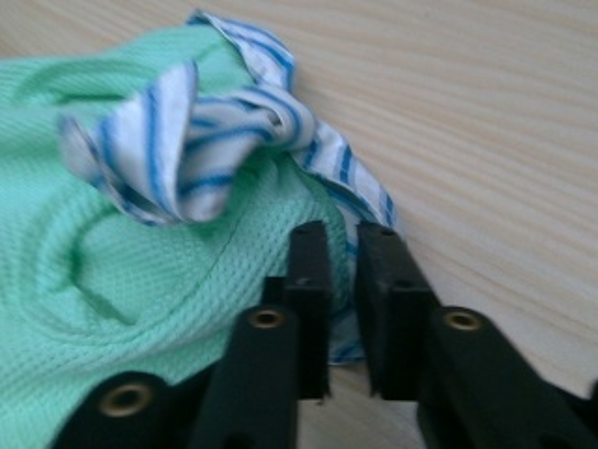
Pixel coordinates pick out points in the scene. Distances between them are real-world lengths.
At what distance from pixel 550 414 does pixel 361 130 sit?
0.411 feet

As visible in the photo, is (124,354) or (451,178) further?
(451,178)

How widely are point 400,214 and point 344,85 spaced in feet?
0.217

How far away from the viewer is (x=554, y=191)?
0.465ft

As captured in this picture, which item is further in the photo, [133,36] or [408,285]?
[133,36]

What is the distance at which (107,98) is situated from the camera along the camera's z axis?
0.159 metres

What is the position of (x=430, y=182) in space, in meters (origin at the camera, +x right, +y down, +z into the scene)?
(0.047, -0.015, 0.145)

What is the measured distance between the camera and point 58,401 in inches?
3.49

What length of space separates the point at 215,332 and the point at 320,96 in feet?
0.364

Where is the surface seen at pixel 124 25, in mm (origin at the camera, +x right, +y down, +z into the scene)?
(-85, -97, 197)

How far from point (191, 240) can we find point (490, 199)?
0.334ft

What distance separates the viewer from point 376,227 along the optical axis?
0.096 metres

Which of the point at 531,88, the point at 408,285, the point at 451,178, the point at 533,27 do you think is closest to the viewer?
the point at 408,285

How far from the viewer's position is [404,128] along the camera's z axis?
0.158 meters

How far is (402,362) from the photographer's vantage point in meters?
0.073

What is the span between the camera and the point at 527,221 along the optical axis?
13.6 centimetres

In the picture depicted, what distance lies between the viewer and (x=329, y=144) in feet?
0.404

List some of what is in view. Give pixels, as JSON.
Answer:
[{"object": "striped collar", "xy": [187, 141]}]
